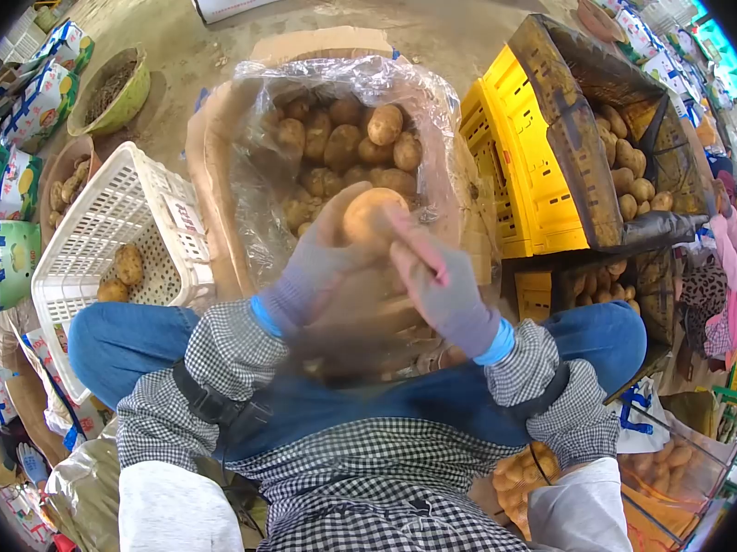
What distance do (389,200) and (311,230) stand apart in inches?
3.23

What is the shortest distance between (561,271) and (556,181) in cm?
21.6

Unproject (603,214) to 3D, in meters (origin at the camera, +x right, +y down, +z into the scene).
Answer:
(0.318, -0.083, 0.278)

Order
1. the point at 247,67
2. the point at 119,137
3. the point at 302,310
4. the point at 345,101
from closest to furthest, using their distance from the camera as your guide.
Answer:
the point at 302,310 < the point at 247,67 < the point at 345,101 < the point at 119,137

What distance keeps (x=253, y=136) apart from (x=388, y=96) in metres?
0.261

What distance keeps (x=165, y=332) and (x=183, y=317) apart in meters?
0.036

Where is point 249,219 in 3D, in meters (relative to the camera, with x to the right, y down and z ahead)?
(-0.202, -0.095, 0.444)

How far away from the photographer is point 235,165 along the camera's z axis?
1.459ft

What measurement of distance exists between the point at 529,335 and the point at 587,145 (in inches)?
11.10

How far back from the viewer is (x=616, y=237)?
0.263 meters

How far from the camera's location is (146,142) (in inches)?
25.24

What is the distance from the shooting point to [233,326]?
0.778ft

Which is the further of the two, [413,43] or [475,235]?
[413,43]

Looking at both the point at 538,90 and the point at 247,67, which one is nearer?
the point at 538,90

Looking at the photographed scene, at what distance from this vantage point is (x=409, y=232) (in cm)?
25.1

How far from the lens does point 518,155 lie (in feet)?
1.506

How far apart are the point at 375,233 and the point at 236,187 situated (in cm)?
33.3

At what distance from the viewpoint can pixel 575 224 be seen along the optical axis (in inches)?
14.05

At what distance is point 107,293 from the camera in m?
0.539

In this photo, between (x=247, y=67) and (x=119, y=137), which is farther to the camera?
(x=119, y=137)

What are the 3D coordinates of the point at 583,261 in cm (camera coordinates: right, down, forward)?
(44.8, -3.0, 46.4)

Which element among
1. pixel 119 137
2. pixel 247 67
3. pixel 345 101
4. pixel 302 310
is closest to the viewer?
pixel 302 310

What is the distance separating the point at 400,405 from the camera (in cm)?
38.7
